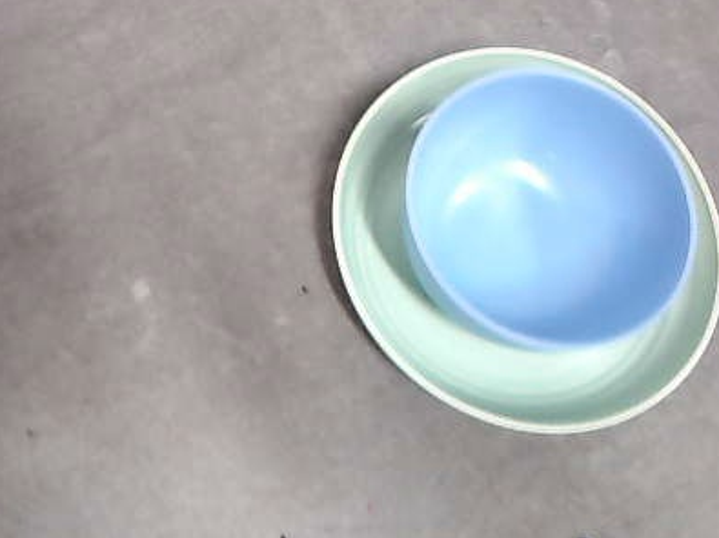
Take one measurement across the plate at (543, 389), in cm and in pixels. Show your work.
Actual span ≈ 19.8 cm
Edges: (345, 149), (713, 333)
Span in the image = √((713 − 345)² + (333 − 149)²) = 411 px
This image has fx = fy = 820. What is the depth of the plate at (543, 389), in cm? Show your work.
Distance = focal length × actual span ÷ span in the image = 820 × 19.8 ÷ 411 = 39.5 cm
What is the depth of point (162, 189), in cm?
40.9
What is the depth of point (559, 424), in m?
0.383
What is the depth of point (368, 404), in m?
0.397
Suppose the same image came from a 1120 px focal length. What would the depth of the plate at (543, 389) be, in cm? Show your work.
Distance = focal length × actual span ÷ span in the image = 1120 × 19.8 ÷ 411 = 54.0 cm
